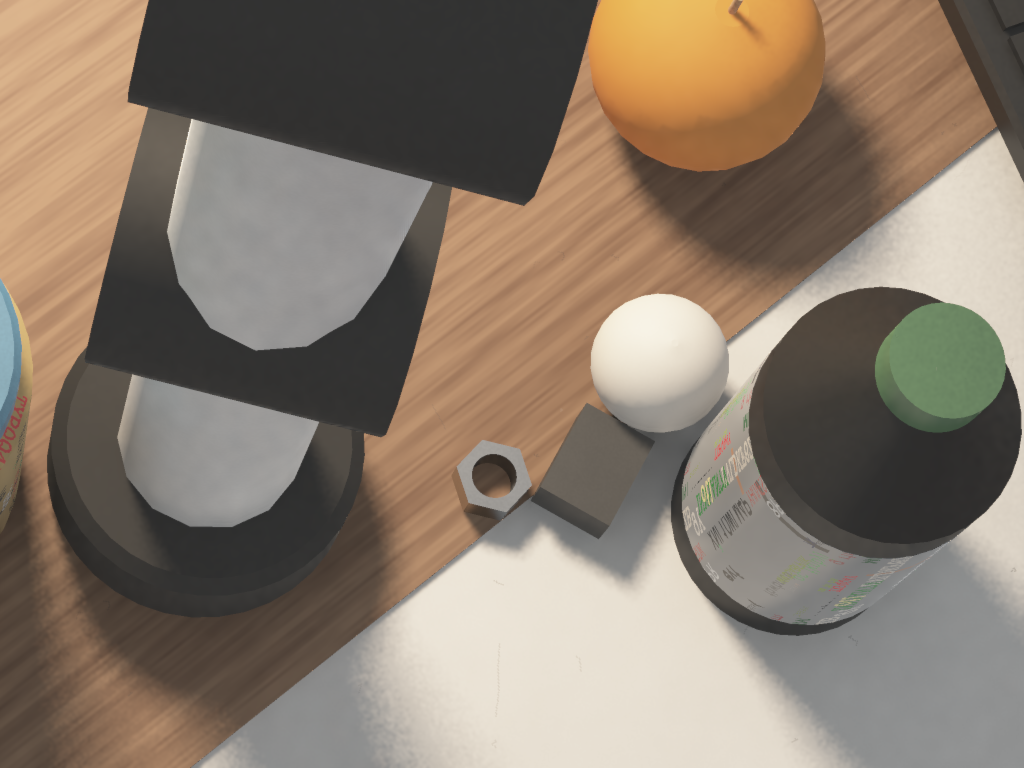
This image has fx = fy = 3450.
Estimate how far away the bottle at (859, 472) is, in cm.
90.3
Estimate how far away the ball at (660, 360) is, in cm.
97.5
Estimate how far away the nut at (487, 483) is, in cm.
102.2
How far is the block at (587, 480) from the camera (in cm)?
98.6
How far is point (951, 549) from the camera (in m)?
1.012
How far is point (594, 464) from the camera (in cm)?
98.2
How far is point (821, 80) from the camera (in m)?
1.002
